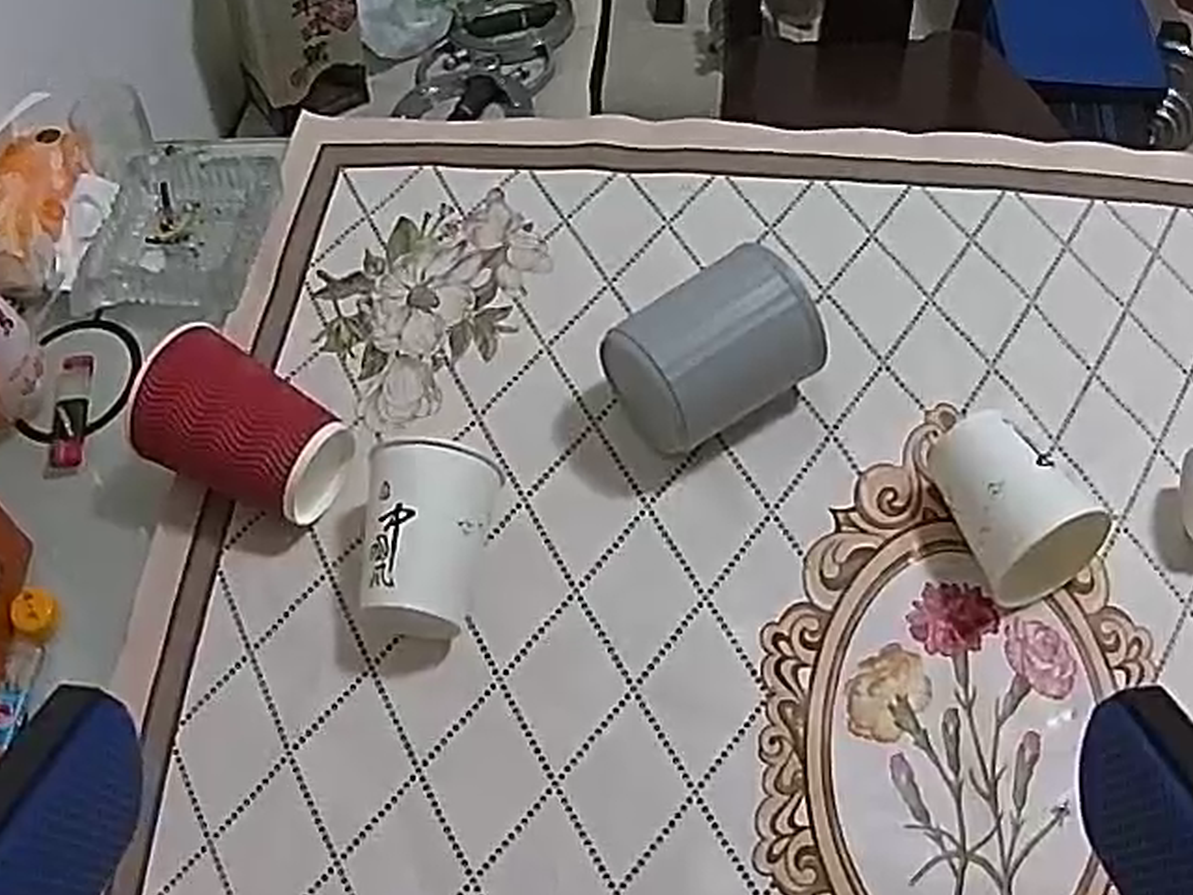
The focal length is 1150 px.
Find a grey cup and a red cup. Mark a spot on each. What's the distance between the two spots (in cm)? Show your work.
Grey cup: pixel (735, 334), depth ≈ 59.6 cm
Red cup: pixel (217, 411), depth ≈ 58.3 cm
Offset across the image ≈ 27.6 cm
Depth offset = 59.6 - 58.3 = 1.3 cm
Straight-line distance = √(offset across the image² + depth offset²) = √(27.6² + 1.3²) = 27.6 cm
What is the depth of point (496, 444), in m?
0.65
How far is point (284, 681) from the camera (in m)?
0.56
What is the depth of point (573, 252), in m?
0.74
